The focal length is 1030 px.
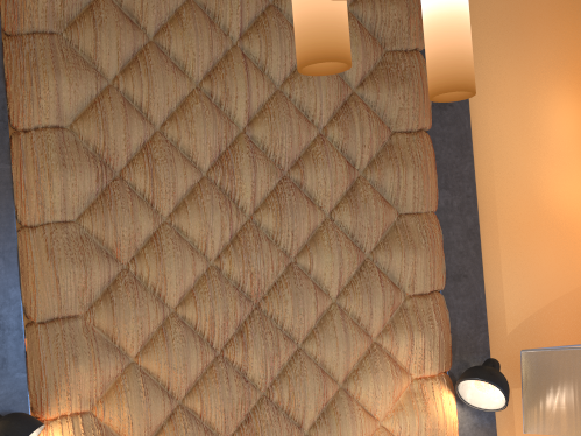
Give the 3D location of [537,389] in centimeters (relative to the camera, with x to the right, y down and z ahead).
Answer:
(86, 60, 358)

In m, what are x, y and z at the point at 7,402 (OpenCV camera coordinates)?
(-0.85, 0.55, 3.04)

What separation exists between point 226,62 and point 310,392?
1129 millimetres

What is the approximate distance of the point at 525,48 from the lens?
414 cm

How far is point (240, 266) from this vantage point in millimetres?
3385

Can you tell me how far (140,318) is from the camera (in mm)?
3209

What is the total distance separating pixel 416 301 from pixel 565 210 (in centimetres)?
84

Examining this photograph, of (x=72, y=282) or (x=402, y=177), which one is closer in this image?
(x=72, y=282)

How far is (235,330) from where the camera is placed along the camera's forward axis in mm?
3377

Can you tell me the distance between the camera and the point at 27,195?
10.3ft

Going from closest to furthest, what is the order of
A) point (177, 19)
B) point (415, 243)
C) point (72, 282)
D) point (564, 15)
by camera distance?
1. point (72, 282)
2. point (177, 19)
3. point (415, 243)
4. point (564, 15)

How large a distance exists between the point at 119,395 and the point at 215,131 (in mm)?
915

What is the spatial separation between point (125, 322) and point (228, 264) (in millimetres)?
405

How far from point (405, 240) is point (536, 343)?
0.74 m

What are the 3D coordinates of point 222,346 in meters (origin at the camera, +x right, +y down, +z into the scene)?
(-0.22, 0.42, 3.35)

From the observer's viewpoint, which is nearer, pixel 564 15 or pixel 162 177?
pixel 162 177

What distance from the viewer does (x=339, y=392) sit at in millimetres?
3501

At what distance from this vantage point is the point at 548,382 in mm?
3526

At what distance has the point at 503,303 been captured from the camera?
393 centimetres

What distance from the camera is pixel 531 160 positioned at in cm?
408

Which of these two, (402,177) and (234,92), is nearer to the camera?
(234,92)

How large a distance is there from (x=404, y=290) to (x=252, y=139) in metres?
0.76

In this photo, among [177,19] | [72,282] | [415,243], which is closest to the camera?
[72,282]
